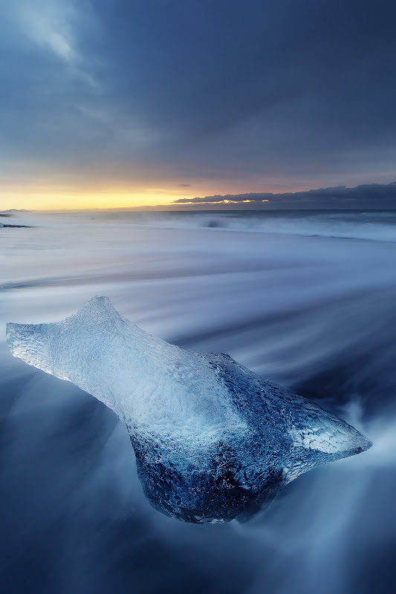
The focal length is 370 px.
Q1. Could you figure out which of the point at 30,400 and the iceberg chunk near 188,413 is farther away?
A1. point at 30,400

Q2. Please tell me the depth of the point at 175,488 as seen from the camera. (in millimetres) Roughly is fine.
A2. 850

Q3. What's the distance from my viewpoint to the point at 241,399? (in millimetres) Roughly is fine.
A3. 916

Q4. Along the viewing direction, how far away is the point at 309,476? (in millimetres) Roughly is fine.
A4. 962

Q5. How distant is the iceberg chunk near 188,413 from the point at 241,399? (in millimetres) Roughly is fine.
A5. 135

